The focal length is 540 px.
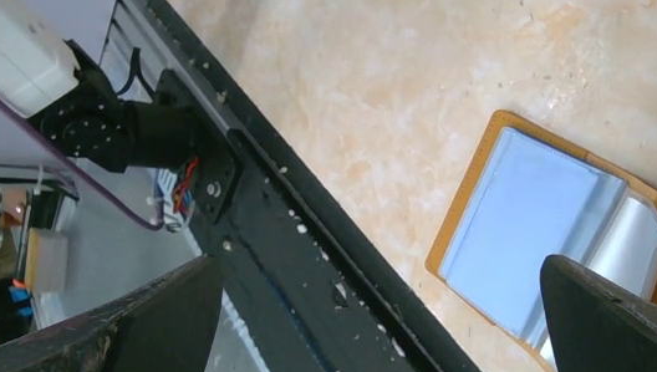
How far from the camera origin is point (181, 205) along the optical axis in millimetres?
565

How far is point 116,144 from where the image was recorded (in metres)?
0.486

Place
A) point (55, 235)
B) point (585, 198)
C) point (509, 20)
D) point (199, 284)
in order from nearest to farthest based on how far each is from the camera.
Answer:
point (199, 284) → point (585, 198) → point (509, 20) → point (55, 235)

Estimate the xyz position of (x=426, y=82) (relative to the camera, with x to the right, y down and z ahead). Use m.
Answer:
(0.061, -0.064, 0.331)

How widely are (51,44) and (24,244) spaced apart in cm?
60.3

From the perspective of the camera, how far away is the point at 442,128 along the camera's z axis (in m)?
0.320

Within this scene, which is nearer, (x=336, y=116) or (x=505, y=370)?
(x=505, y=370)

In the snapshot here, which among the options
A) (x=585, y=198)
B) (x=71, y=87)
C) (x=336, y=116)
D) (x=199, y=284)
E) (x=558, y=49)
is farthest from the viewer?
(x=71, y=87)

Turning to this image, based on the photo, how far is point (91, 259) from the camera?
0.773 m

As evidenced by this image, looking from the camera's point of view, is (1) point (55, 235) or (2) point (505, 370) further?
(1) point (55, 235)

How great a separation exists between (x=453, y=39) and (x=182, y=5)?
38.9cm

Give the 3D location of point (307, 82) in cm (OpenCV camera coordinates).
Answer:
(-1.5, -8.0, 42.5)

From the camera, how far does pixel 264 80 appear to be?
0.474 metres

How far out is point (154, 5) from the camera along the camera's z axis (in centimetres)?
69.0

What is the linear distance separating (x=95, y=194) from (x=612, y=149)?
0.698 meters

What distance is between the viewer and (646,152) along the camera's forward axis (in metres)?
0.227

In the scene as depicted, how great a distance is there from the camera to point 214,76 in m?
0.554

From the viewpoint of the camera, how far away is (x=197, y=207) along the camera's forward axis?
0.538 metres

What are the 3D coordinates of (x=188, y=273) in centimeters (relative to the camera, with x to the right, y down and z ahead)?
(-3.2, 2.0, 13.0)

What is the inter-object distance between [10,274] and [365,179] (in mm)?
1305

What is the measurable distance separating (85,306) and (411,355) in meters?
0.593

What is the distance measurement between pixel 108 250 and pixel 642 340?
0.724m

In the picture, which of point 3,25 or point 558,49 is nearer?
point 558,49
